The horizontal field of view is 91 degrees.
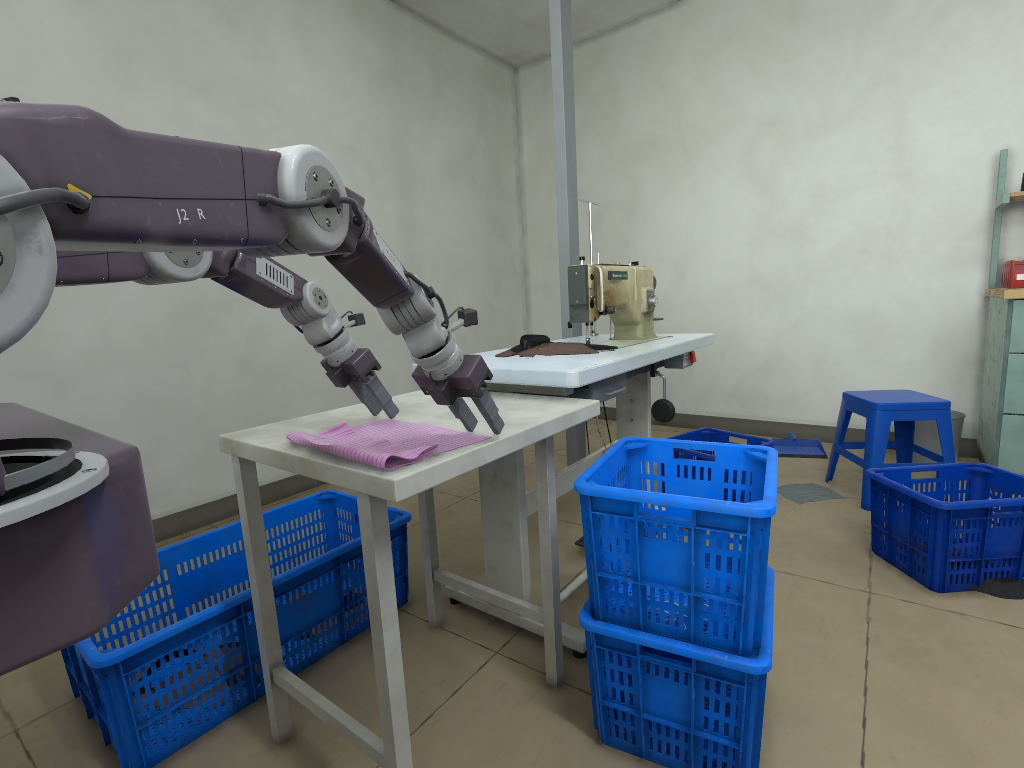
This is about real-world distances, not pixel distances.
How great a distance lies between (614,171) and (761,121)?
94.4cm

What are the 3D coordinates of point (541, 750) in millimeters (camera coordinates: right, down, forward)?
(61, 758, 1049)

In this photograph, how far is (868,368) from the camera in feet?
9.312

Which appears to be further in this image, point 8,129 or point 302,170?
point 302,170

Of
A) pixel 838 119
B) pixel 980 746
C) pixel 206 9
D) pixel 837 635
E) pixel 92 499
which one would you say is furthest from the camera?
pixel 838 119

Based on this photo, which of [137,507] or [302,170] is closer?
[137,507]

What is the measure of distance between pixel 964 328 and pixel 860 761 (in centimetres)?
247.9

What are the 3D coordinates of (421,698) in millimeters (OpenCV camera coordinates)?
(-215, 748, 1207)

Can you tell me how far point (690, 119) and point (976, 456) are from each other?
2471 millimetres

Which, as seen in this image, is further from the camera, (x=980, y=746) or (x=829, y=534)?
(x=829, y=534)

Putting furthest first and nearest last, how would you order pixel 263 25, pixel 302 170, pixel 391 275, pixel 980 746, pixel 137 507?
pixel 263 25 > pixel 980 746 > pixel 391 275 > pixel 302 170 > pixel 137 507

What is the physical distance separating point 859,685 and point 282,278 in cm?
150.3

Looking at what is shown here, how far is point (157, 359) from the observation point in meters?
2.122

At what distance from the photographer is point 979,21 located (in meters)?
2.370

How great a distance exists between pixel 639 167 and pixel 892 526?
2659 mm

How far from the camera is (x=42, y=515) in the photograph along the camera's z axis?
0.226 metres

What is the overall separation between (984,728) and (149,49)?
3.340 meters

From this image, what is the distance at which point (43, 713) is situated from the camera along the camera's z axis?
1.226 metres

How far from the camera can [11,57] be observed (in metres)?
1.735

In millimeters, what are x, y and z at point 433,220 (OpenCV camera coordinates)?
(-513, -1069, 3316)

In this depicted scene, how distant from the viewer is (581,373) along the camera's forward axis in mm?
1142

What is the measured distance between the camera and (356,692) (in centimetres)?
123.7

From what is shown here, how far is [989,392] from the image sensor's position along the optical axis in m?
2.331
